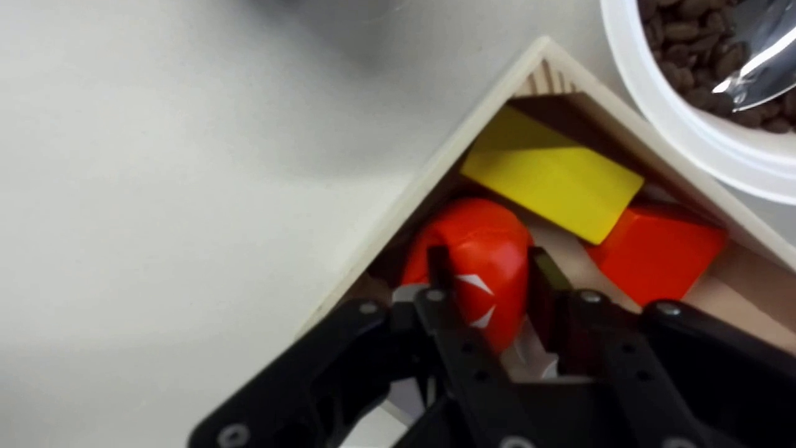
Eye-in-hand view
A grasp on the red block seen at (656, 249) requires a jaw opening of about three centimetres.
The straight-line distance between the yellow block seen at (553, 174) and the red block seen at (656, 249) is four centimetres.
